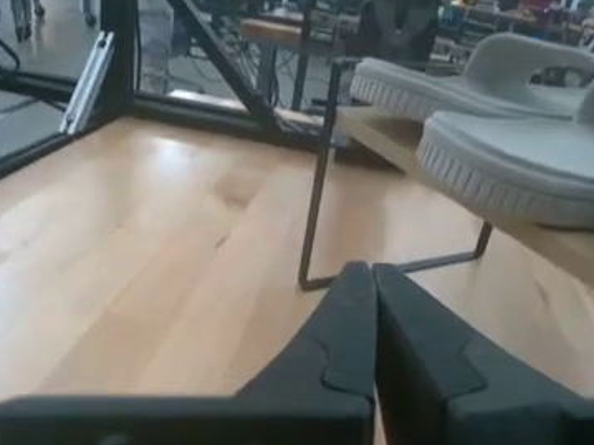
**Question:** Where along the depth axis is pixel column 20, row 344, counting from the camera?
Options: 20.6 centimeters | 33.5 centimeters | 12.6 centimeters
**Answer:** 33.5 centimeters

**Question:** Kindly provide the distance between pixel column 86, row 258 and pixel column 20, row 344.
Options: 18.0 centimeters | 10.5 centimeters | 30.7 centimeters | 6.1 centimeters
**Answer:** 10.5 centimeters

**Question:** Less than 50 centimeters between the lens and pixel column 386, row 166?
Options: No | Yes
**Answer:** No

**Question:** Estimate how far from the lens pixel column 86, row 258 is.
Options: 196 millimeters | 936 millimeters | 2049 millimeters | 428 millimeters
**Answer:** 428 millimeters

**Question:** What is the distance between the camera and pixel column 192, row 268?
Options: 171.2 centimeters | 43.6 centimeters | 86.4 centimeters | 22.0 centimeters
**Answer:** 43.6 centimeters

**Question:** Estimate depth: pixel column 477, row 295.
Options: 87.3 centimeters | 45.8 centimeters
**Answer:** 45.8 centimeters

